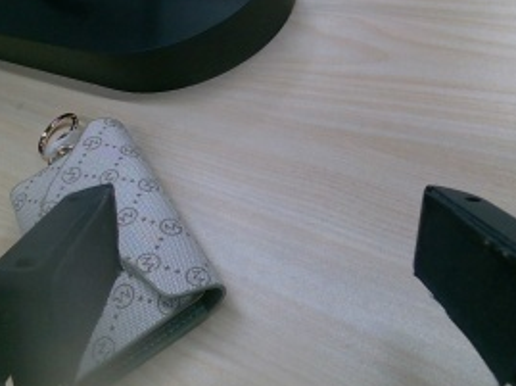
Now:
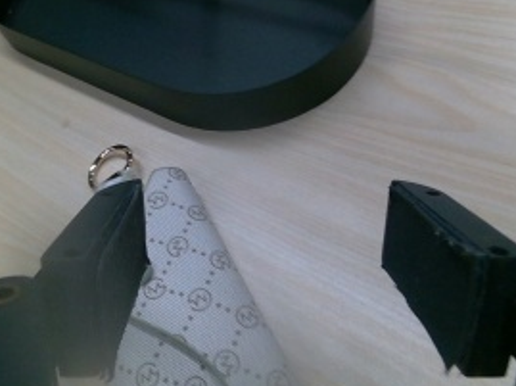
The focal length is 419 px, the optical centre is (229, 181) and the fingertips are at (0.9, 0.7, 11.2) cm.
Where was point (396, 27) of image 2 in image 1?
out of view
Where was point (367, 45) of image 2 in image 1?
[292, 2]
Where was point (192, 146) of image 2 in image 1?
[133, 108]
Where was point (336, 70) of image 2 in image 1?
[261, 20]
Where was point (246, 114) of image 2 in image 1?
[180, 69]
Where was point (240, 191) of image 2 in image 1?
[177, 137]
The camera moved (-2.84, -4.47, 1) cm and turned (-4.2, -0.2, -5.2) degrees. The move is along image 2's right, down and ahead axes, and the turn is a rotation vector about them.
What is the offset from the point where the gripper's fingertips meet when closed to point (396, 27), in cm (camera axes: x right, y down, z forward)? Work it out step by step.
Match in image 1: out of view, so can't triangulate
Estimated depth ≈ 23.7 cm
Right of the camera = (x - centre x) · depth / focal length = (396 - 229) · 23.7 / 419 = 9.4 cm
Down from the camera = (y - centre y) · depth / focal length = (27 - 181) · 23.7 / 419 = -8.7 cm
From the fingertips = (right, down, depth) - fingertips = (9.4, -8.7, 23.7) - (0.9, 0.7, 11.2) = (8.5, -9.4, 12.5) cm
Between the fingers? no
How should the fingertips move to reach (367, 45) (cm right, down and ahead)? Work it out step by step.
Match in image 1: (292, 2)
Lens distortion: small
With the camera's turn undone = (292, 2) rotated by (4.2, 0.2, 5.2) degrees = (314, -29)
Disparity in y = -29 - 45 = -74 px
Pixels from centre = -29 - 181 = -210 px
Depth = (focal length · move down - pixels from centre · move ahead) / disparity = (419 · (-4.47) - (-210) · 1) / (-74) = (-1872.93 - (-210)) / (-74) = -1662.93 / (-74) = 22.5 cm
Right of the camera = (x - centre x) · depth / focal length = (367 - 229) · 22.5 / 419 = 7.4 cm
Down from the camera = (y - centre y) · depth / focal length = (45 - 181) · 22.5 / 419 = -7.3 cm
From the fingertips = (right, down, depth) - fingertips = (7.4, -7.3, 22.5) - (0.9, 0.7, 11.2) = (6.5, -8.0, 11.3) cm
Between the fingers? no
